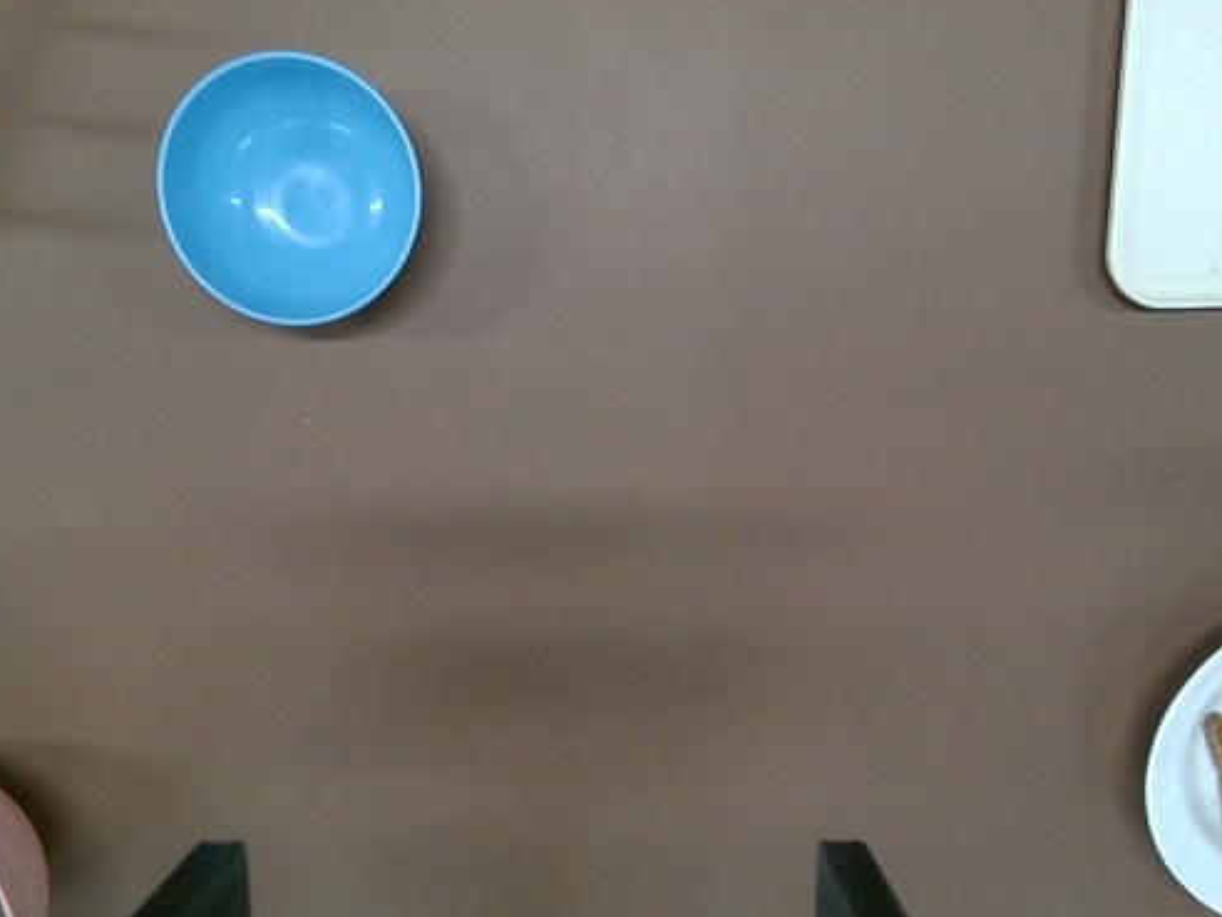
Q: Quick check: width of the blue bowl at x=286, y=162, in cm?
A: Around 13.4 cm
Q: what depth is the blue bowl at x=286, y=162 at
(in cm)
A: Around 52.8 cm
